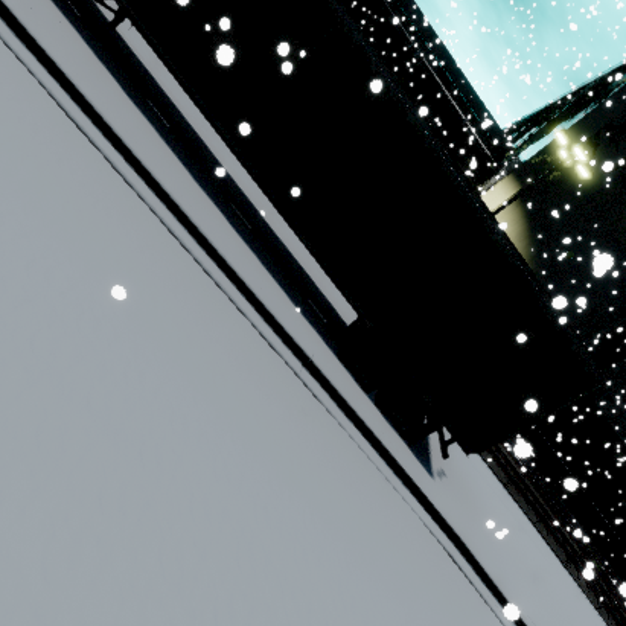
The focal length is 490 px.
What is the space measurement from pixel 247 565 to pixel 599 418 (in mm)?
31292

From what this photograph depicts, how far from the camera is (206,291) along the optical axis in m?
7.31

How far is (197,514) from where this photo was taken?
4.01 meters

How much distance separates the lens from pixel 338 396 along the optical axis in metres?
8.53

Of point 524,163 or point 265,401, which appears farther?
point 524,163

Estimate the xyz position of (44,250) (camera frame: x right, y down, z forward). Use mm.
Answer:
(-2637, -588, 4769)

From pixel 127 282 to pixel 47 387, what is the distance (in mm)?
2187

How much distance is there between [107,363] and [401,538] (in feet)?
17.6

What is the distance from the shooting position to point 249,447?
5.44 metres

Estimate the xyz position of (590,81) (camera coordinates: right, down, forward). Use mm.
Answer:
(15925, -13059, 31484)

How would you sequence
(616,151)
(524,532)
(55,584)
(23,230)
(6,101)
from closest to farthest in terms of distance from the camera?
(55,584)
(23,230)
(6,101)
(524,532)
(616,151)

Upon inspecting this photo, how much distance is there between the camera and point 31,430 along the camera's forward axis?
3253 mm

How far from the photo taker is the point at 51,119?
6.78m

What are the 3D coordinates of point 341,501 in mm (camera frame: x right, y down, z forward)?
(391, 2617, 6442)

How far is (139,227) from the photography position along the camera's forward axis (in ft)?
22.4

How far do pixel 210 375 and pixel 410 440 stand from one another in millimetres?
5747

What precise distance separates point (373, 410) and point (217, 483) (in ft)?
17.8

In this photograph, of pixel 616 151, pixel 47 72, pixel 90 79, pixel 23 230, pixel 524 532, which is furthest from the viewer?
pixel 616 151

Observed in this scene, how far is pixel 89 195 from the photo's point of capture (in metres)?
6.25

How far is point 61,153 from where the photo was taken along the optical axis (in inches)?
253

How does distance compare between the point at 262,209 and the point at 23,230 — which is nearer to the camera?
the point at 23,230

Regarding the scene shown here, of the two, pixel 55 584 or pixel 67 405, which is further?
pixel 67 405

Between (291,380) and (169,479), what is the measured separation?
389 centimetres
